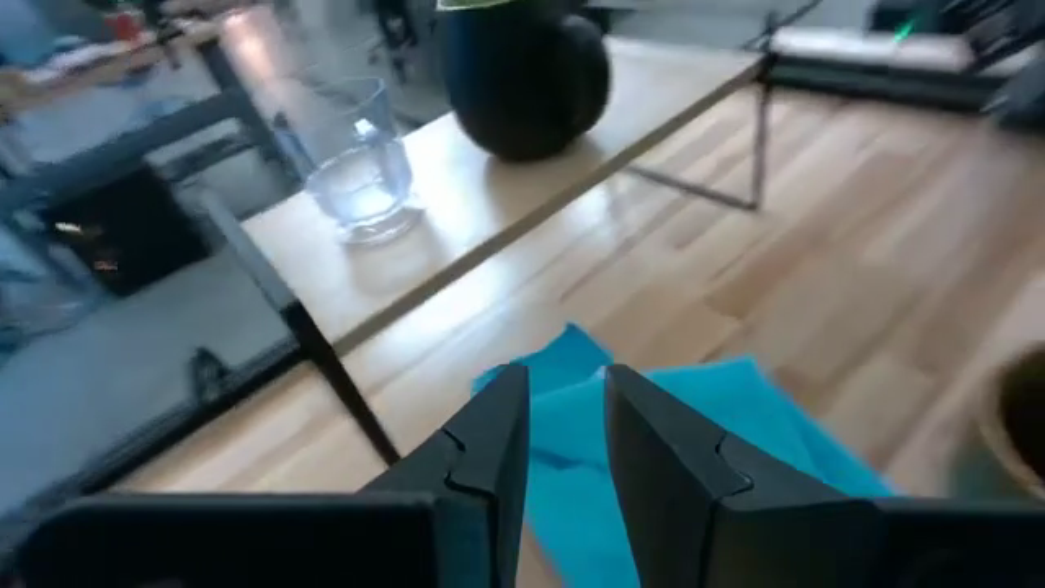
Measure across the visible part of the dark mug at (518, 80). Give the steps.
Physical size: about 10.8 cm
Endpoints: (444, 80), (609, 80)
Apparent size = 609 - 444 = 165 px
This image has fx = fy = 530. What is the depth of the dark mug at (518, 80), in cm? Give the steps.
Depth = focal length * physical size / apparent size = 530 * 10.8 / 165 = 34.7 cm
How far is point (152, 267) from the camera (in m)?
2.300
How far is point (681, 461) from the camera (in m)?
0.066
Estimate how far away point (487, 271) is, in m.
0.550
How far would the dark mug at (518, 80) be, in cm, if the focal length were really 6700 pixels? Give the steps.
Depth = focal length * physical size / apparent size = 6700 * 10.8 / 165 = 438.5 cm
